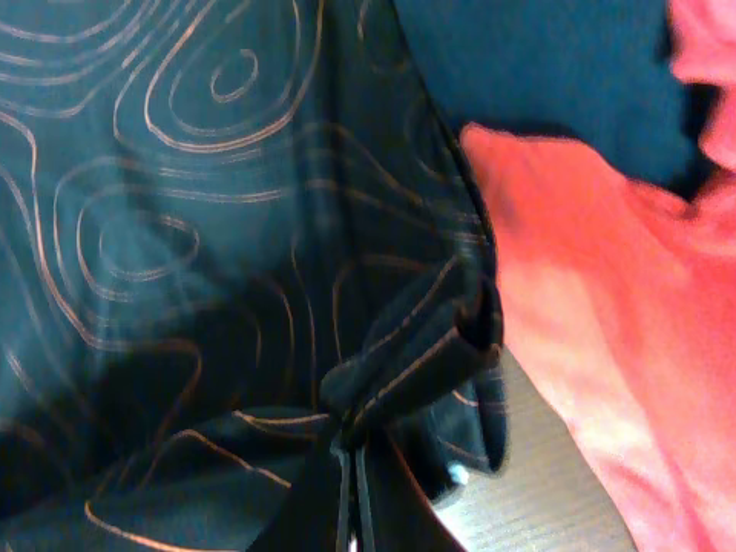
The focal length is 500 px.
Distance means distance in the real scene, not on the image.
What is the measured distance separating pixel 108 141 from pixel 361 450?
8.20 inches

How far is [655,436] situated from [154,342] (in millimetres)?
212

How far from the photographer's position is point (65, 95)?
0.737 feet

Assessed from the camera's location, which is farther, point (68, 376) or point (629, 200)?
point (68, 376)

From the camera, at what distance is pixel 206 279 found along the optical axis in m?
0.222

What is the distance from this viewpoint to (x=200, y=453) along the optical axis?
0.714ft

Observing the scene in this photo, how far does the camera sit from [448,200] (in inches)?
8.22

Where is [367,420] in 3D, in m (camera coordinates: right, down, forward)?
(0.000, 0.025, 0.086)

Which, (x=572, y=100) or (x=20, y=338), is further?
(x=20, y=338)

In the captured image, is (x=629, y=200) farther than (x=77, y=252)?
No

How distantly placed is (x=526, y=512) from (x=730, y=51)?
0.636 feet

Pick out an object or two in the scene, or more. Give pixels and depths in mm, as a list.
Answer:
- shirt (94, 230): 224 mm
- dark blue cloth (537, 77): 201 mm

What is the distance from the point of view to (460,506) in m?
0.219

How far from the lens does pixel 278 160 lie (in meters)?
0.221

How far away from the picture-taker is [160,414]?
0.734ft

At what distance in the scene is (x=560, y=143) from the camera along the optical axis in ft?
0.618

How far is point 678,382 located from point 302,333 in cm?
14.5

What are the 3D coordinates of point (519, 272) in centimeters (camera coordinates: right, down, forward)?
(6.0, -0.2, 20.0)
